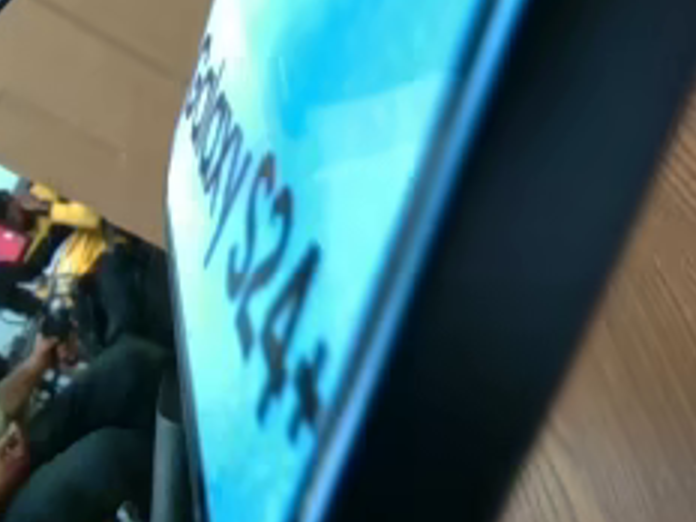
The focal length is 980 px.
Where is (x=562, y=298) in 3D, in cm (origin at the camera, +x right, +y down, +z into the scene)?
(0.7, 0.1, 3.4)

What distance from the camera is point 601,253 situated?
0.111ft

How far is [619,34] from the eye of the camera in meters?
0.033

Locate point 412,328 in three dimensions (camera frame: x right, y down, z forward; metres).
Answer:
(0.002, 0.002, 0.034)

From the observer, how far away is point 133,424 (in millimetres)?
2177

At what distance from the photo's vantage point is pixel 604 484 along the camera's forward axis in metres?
0.485

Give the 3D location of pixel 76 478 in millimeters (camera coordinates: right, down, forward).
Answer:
(-548, 438, 1916)

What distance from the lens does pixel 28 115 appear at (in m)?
0.813

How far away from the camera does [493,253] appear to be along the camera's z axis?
3.4 cm

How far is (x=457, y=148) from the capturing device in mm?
34

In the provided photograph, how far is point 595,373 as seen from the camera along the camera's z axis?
1.736ft

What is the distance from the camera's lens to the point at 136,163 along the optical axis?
2.731 ft
